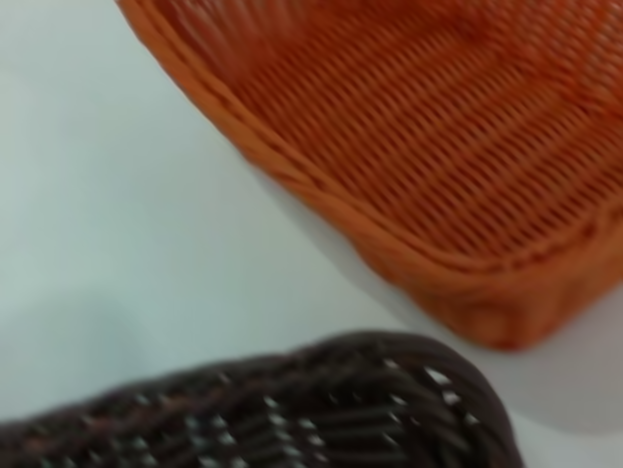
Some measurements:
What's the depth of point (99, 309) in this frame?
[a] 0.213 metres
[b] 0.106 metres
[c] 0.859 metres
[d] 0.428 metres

d

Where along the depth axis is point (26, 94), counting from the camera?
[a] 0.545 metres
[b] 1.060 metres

a

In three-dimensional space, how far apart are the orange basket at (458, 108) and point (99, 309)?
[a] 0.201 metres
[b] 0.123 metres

a

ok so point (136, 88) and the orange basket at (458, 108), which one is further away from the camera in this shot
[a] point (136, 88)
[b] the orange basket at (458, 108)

a

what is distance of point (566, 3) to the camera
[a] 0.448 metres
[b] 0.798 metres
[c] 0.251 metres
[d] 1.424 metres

a

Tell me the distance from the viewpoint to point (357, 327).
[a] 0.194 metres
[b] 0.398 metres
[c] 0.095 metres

b

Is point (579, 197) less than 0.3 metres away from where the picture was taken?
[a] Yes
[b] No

b

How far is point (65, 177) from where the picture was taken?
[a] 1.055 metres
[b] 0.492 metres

b

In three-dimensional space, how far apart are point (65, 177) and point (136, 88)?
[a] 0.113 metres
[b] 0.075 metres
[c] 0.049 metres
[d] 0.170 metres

b

